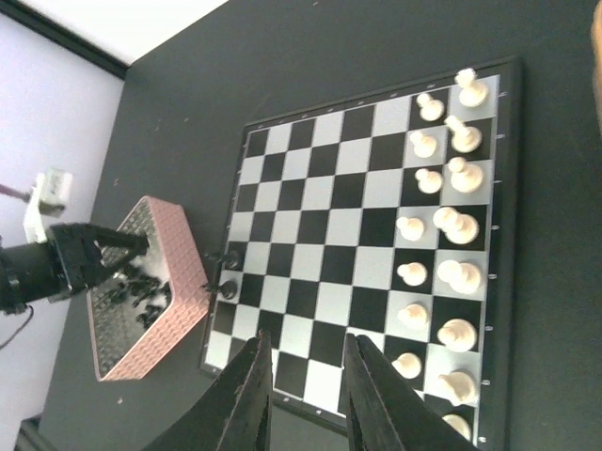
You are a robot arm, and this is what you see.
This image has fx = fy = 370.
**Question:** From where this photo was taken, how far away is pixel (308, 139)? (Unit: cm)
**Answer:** 35.9 centimetres.

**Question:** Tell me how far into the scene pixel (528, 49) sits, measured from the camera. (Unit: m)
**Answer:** Approximately 0.262 metres.

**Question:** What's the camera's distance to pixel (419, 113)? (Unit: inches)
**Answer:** 11.3 inches.

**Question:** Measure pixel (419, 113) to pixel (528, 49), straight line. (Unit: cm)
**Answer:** Around 8.5 centimetres, point to point.

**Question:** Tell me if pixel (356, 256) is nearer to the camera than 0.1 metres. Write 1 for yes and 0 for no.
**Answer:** 0

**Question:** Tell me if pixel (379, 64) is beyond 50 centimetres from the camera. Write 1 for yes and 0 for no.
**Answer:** 0

